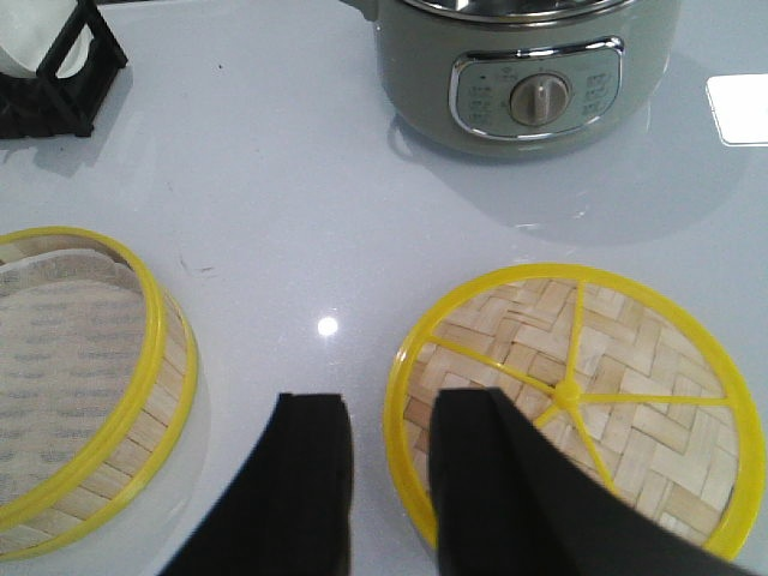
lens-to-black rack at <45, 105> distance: 58.6 centimetres
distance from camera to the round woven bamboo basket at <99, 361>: 41.2 centimetres
